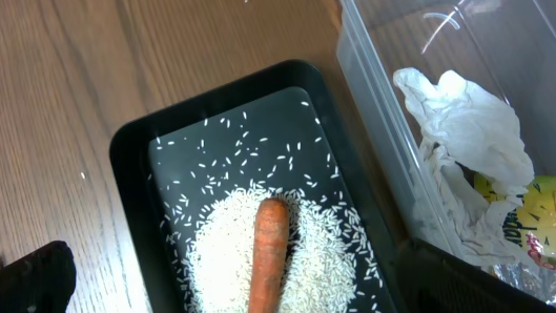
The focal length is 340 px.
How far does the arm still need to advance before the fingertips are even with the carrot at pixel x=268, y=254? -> 129 millimeters
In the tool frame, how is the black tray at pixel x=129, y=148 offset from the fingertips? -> left: 91 millimeters, down: 70 millimeters, forward: 198 millimeters
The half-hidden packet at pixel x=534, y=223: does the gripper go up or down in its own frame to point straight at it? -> down
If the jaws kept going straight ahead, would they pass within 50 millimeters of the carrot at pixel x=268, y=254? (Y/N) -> N
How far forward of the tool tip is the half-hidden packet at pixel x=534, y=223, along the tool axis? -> 130 millimeters
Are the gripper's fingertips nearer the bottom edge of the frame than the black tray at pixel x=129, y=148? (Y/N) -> Y
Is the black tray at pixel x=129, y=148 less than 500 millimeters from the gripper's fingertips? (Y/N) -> Y
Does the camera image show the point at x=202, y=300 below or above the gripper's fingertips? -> below
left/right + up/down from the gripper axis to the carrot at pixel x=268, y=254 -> right: 29 millimeters, down: 127 millimeters
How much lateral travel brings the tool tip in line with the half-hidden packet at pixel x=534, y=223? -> right: 228 millimeters
